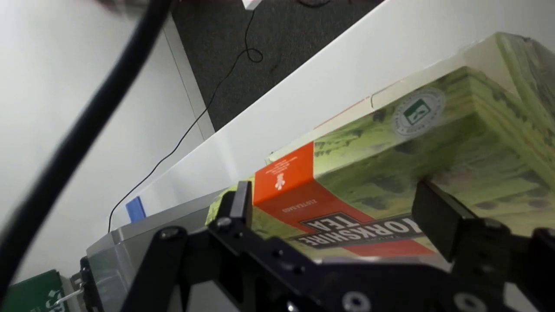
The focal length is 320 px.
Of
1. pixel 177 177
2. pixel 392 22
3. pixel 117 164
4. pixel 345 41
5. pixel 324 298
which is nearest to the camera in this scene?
pixel 324 298

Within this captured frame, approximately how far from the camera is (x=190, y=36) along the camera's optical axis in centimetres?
228.8

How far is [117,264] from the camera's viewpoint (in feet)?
1.438

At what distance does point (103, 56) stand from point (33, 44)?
0.295 m

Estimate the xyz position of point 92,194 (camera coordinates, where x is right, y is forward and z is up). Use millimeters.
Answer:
(-889, 1522, -180)

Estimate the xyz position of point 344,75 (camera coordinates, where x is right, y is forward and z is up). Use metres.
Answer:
(0.087, 0.419, 0.108)

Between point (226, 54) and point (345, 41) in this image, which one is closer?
point (345, 41)

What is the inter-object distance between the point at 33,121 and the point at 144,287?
1.688 m

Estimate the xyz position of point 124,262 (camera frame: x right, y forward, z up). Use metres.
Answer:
(-0.204, 0.421, -0.141)

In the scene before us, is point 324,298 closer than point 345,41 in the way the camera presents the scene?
Yes

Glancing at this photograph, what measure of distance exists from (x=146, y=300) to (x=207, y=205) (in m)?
0.447

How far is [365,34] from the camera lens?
383 millimetres

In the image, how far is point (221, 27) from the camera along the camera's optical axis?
2.042 m

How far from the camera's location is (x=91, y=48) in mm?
1642

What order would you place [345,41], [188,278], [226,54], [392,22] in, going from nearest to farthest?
[188,278], [392,22], [345,41], [226,54]

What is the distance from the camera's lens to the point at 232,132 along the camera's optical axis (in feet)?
2.080

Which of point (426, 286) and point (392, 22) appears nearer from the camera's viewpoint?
point (426, 286)

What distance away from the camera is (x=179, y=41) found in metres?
2.199

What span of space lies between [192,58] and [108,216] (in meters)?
1.314

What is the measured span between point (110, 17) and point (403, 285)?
6.841 ft

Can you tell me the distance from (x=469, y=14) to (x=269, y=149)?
349mm

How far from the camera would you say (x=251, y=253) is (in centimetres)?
9.6

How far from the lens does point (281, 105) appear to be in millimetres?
516
